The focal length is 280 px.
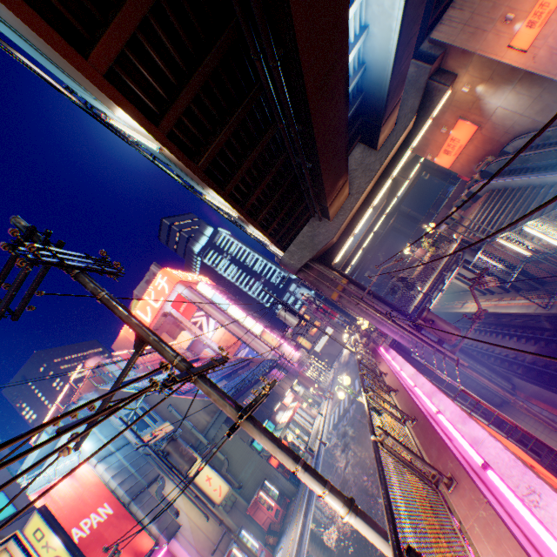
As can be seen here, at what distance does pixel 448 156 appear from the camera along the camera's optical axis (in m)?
26.0

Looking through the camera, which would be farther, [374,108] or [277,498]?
[277,498]

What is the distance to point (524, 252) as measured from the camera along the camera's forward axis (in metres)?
16.6

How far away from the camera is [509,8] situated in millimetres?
16859

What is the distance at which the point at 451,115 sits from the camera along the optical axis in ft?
72.3

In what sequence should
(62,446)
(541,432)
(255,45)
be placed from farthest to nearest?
(541,432)
(255,45)
(62,446)

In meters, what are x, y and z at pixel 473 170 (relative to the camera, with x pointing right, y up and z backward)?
(18.18, 10.13, -26.03)

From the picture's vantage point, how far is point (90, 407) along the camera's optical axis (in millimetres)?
4844

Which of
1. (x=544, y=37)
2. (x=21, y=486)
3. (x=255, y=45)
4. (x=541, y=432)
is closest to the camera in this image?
(x=255, y=45)

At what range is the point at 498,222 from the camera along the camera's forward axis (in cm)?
1811

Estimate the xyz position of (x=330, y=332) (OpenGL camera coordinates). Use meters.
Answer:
(11.92, -12.32, -64.12)

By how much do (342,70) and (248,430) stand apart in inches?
392

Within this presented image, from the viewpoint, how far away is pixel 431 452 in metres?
5.29

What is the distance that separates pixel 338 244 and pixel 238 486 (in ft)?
59.2

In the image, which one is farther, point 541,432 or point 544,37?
point 544,37

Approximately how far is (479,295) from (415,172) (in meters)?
33.0

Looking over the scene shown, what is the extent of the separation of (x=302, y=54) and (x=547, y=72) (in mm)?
18840

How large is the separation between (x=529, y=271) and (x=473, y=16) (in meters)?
16.6

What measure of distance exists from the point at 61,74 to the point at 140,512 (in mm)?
16705

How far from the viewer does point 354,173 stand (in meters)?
18.4

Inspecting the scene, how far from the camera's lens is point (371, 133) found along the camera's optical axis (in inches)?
664

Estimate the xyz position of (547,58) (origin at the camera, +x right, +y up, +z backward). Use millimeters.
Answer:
(15535, 12674, -16062)

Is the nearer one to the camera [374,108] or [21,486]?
[21,486]
